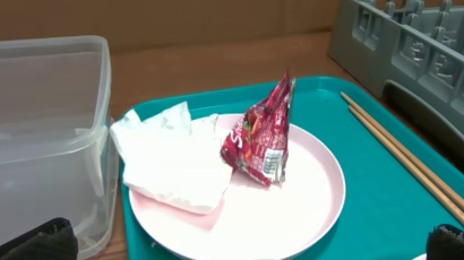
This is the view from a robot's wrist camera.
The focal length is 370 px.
Quick check: fingertips to the red-and-white snack wrapper, along the approach axis, how far? A rough figure will do. Tell me briefly.
237 mm in the pointing direction.
left or right for the pale plate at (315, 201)
Tell me briefly.
right
How far is the pale plate beyond where the jaws currently end, along the gripper axis? A rough figure will do. Tell me briefly.
About 180 mm along the axis.
